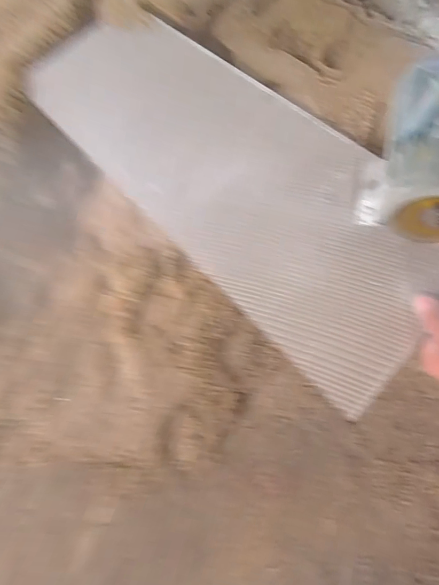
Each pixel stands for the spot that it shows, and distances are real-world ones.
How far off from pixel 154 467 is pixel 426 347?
36.4cm

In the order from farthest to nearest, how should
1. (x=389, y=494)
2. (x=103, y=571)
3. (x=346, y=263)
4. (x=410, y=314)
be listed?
(x=103, y=571) → (x=389, y=494) → (x=346, y=263) → (x=410, y=314)

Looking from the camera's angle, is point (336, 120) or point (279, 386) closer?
point (336, 120)

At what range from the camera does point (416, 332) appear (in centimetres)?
36.4

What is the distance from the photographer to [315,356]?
15.51 inches

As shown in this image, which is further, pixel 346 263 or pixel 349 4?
pixel 349 4

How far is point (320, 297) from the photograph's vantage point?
0.416 metres

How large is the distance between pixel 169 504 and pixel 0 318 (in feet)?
1.130

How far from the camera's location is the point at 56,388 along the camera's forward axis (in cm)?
60.5

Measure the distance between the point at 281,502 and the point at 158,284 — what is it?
313mm

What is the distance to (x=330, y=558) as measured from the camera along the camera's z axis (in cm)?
45.6

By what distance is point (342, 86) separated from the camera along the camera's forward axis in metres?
0.510

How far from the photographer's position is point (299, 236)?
0.447m

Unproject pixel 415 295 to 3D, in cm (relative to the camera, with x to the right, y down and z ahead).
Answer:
(20.7, 0.0, 37.4)

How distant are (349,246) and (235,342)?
0.217 metres

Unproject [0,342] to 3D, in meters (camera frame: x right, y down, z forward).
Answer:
(-0.285, 0.057, 0.633)

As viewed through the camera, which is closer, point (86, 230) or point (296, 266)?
point (296, 266)

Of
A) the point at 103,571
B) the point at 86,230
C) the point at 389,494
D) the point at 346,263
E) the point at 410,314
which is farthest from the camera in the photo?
the point at 86,230

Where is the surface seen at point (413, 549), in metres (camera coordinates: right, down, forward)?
(0.223, 0.279, 0.436)

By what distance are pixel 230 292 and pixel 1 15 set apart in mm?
700

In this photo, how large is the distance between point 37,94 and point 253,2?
39.8 cm

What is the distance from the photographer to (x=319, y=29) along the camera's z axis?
1.863 feet

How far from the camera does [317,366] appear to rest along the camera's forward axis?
390mm
